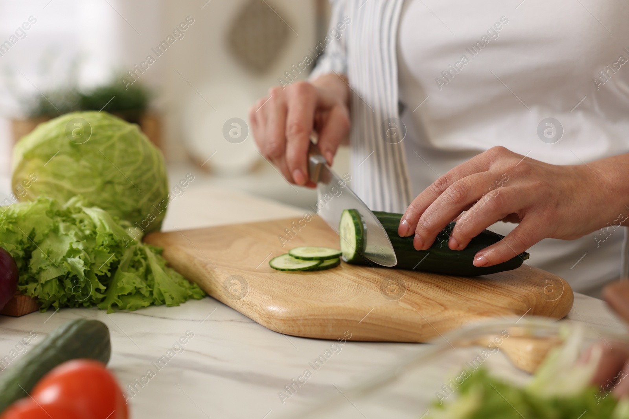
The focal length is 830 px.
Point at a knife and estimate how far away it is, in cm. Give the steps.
Pixel: (343, 201)
Edges: (308, 149), (392, 265)
Apparent size = √((392 - 308)² + (265 - 149)²) = 143 px
Actual size ≈ 13.7 cm
Depth = focal length · actual size / apparent size = 830 · 13.7 / 143 = 79.5 cm
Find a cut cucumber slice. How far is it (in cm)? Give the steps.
Pixel: (314, 253)
Edges: (288, 252), (340, 254)
Apparent size = √((340 - 288)² + (254 - 252)²) = 52 px
Actual size ≈ 4.8 cm
Depth = focal length · actual size / apparent size = 830 · 4.8 / 52 = 76.6 cm
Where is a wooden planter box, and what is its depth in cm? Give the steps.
Pixel: (144, 124)
Edges: (11, 124), (161, 127)
Apparent size = √((161 - 11)² + (127 - 124)²) = 150 px
Actual size ≈ 27.9 cm
Depth = focal length · actual size / apparent size = 830 · 27.9 / 150 = 154.4 cm
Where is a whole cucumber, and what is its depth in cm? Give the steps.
Pixel: (442, 251)
Edges: (368, 232), (521, 264)
Apparent size = √((521 - 368)² + (264 - 232)²) = 156 px
Actual size ≈ 13.7 cm
Depth = focal length · actual size / apparent size = 830 · 13.7 / 156 = 72.9 cm
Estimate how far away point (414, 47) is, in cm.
88.7
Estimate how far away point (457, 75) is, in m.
0.876
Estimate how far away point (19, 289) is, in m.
0.686
